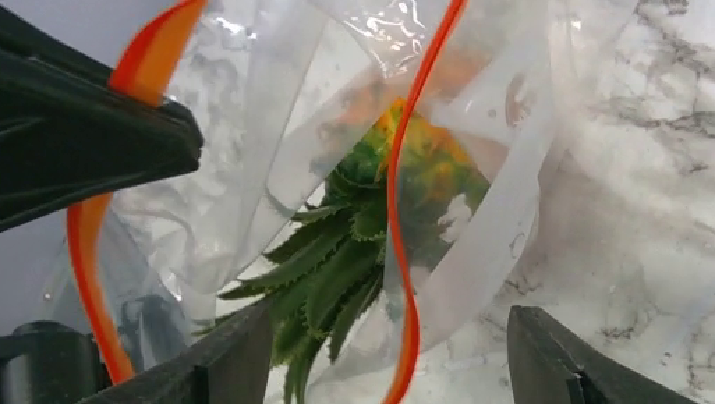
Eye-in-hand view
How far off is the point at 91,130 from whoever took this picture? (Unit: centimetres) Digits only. 15.4
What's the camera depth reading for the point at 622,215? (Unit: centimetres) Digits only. 28.1
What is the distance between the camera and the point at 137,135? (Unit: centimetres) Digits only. 15.7
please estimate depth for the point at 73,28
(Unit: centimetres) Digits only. 58.4
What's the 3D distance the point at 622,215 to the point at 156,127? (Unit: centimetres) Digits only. 21.8
